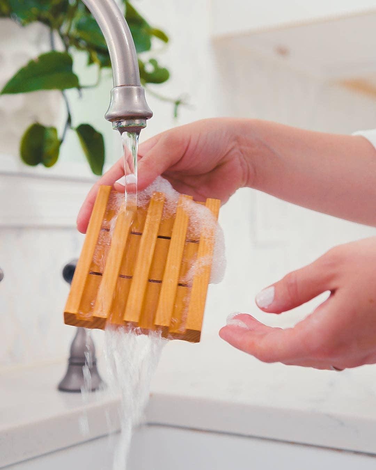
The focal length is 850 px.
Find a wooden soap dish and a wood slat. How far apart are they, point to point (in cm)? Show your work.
Wooden soap dish: pixel (143, 268), depth ≈ 55.4 cm
Wood slat: pixel (173, 266), depth ≈ 55.5 cm
Difference in the image plane ≈ 2.0 cm
Depth difference = 55.5 - 55.4 = 0.1 cm
Straight-line distance = sqrt(difference in the image plane^2 + depth difference^2) = sqrt(2.0^2 + 0.1^2) = 2.0 cm
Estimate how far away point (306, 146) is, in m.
0.710
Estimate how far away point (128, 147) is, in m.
0.530
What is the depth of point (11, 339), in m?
0.816
